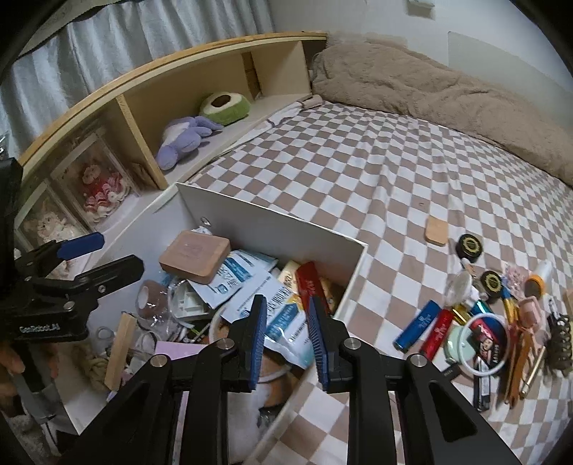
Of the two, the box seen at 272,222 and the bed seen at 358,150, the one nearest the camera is the box.
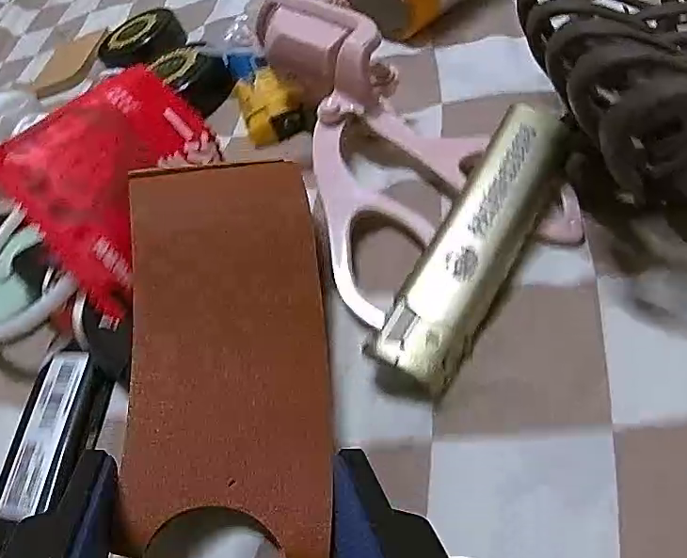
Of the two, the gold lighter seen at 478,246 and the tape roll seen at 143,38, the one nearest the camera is the gold lighter.
